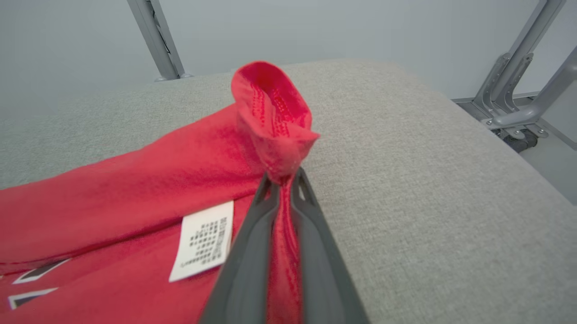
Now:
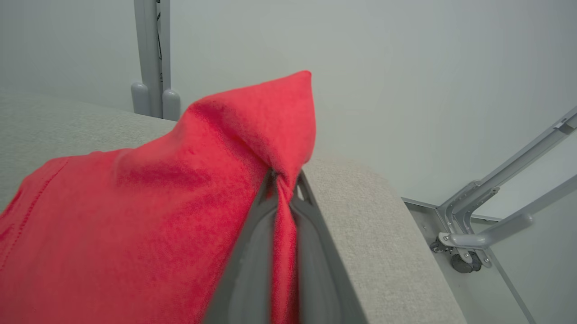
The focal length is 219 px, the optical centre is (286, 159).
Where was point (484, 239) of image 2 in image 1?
[532, 111]
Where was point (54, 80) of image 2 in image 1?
[97, 104]
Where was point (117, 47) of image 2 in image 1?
[132, 54]
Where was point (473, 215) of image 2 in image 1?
[515, 95]
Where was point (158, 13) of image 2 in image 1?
[152, 10]
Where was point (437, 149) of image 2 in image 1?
[449, 37]
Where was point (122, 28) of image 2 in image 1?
[130, 36]
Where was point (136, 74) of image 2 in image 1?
[155, 73]
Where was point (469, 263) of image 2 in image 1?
[522, 138]
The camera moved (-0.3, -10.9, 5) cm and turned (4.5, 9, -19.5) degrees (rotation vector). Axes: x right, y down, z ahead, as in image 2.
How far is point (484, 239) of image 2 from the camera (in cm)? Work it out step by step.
Match in image 1: (532, 111)
Lens distortion: too large to triangulate
Depth ≈ 65.2 cm
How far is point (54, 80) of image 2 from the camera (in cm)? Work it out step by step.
Match in image 1: (97, 104)
Lens distortion: too large to triangulate
Depth ≈ 47.5 cm
